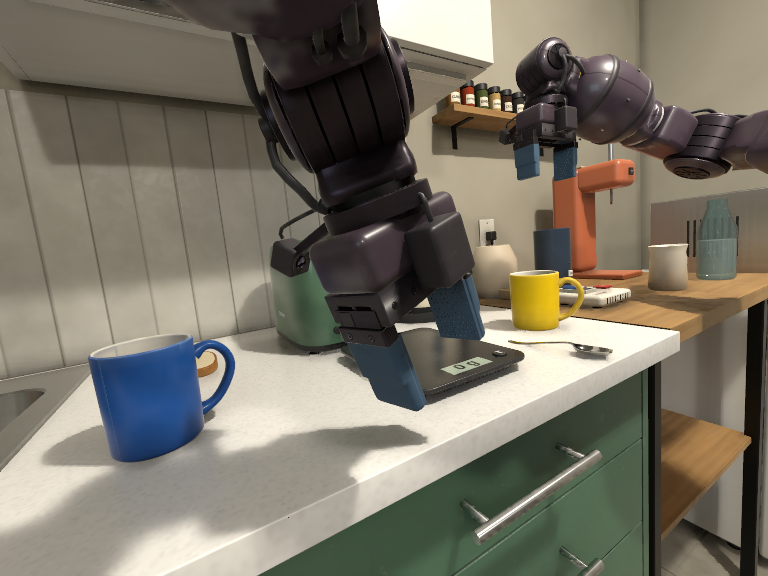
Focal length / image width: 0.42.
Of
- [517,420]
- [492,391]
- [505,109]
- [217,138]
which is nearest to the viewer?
[517,420]

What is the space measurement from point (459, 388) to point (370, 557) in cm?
17.7

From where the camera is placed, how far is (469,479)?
35.2 cm

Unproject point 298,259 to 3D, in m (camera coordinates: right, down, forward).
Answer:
(-0.068, -0.023, 0.270)

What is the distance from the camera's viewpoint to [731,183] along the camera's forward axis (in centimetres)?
138.9

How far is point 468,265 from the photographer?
198 mm

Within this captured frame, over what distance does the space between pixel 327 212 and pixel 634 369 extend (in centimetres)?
44.9

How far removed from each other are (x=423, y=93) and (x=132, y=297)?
2.513 feet

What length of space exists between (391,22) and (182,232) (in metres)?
0.565

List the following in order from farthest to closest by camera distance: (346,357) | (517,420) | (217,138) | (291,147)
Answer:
(217,138), (346,357), (517,420), (291,147)

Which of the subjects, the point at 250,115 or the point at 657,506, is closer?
the point at 657,506

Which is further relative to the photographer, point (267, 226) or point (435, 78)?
point (267, 226)

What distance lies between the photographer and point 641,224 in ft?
5.517

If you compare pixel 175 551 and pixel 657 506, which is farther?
pixel 657 506

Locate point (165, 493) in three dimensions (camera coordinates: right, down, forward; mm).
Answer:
(-161, 151, 248)

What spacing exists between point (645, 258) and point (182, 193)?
6.525ft

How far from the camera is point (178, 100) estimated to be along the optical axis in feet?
2.284

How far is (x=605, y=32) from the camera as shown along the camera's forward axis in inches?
56.84

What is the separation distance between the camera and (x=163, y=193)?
0.690 m

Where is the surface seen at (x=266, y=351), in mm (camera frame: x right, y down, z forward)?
(-211, 114, 606)

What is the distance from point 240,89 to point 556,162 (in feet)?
2.100

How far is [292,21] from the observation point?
11.3cm

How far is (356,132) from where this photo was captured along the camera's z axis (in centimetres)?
17.7
